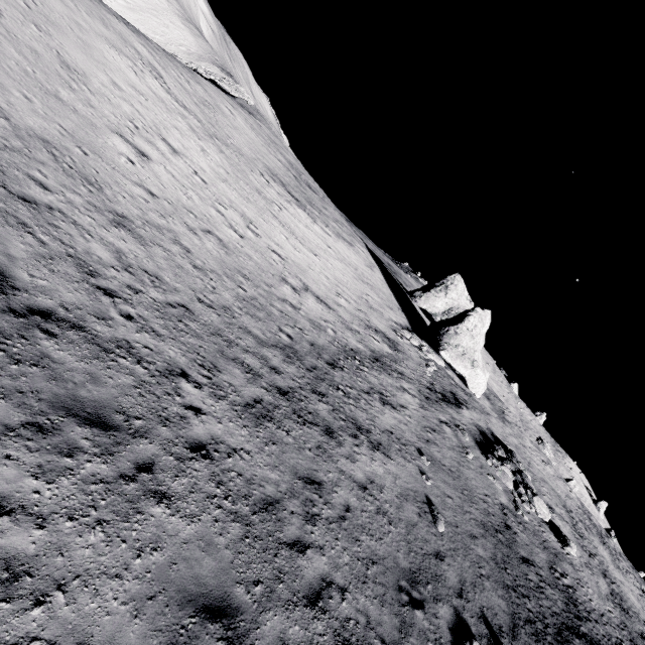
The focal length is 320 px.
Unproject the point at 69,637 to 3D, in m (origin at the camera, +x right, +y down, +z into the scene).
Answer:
(-3.32, 4.13, 4.23)

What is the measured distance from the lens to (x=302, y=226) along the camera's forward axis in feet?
85.9

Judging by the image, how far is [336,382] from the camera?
1452 centimetres

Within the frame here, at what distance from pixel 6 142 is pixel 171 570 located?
12.4 meters

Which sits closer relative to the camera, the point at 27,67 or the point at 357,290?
the point at 27,67

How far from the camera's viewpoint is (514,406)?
75.6 meters

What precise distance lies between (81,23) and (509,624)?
3213 cm

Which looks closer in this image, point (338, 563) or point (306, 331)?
point (338, 563)

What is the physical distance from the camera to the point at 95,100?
47.7ft

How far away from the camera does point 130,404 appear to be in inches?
282

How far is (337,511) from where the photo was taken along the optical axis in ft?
30.4

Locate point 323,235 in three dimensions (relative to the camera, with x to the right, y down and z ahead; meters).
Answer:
(0.04, -7.77, 28.75)

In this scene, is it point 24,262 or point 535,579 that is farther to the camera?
point 535,579

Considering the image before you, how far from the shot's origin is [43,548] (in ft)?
15.1

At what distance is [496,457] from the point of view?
1992 centimetres

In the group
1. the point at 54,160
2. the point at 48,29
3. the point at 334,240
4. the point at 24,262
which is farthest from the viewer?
the point at 334,240

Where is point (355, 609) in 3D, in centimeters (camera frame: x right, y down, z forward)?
(76, 663, 746)

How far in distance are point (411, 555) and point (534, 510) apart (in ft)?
40.6

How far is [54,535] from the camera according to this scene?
189 inches

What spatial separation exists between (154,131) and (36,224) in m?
11.4

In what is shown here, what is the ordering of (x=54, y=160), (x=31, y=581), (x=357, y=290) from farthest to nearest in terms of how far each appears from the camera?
1. (x=357, y=290)
2. (x=54, y=160)
3. (x=31, y=581)

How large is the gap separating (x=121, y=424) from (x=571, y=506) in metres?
35.0

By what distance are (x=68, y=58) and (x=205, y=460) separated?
18.8 m
